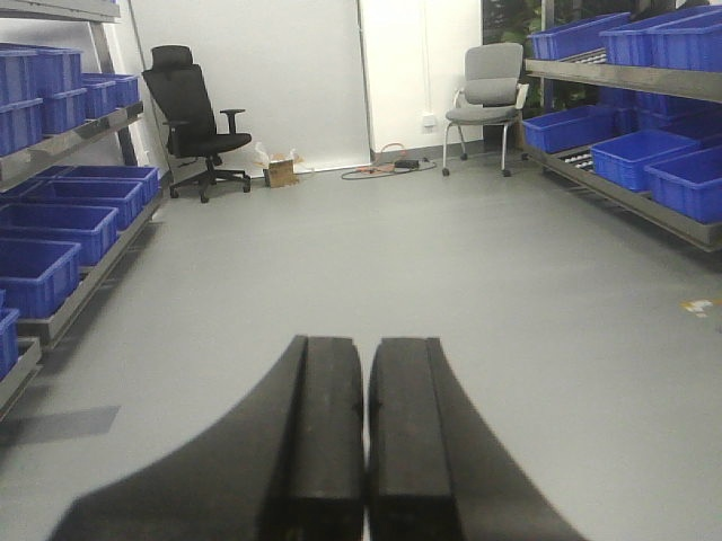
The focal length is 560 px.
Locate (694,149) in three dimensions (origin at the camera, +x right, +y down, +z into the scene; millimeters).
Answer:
(1565, -434, 2532)

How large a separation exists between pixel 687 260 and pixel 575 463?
1.373 metres

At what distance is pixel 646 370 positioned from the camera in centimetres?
166.1

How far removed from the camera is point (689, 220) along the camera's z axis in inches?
84.63

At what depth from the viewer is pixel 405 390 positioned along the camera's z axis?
0.098 meters

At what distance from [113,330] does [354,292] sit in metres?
1.008

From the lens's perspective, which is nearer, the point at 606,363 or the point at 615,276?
the point at 606,363

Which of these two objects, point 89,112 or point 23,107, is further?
point 89,112

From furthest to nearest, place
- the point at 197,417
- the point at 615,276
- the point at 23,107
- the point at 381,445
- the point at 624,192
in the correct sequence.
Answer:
1. the point at 624,192
2. the point at 615,276
3. the point at 23,107
4. the point at 197,417
5. the point at 381,445

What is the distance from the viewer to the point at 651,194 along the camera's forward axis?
2.429 meters

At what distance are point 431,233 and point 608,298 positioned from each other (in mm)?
1050

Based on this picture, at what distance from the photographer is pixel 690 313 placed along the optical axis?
1.926 metres

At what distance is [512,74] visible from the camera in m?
4.159

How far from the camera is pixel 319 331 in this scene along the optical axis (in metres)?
2.097

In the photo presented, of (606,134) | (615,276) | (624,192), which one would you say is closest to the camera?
(615,276)

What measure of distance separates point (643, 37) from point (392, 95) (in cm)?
236.8

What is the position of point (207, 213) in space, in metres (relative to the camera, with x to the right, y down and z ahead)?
(-0.958, -0.220, 3.843)

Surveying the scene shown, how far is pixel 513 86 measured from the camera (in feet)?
13.461

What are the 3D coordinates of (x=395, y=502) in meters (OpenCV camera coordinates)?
(0.006, 0.034, 0.074)

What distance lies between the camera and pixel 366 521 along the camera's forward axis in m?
0.086

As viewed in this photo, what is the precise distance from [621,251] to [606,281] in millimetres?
327

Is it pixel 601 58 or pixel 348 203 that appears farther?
pixel 348 203

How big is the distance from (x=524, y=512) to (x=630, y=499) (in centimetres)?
140.7
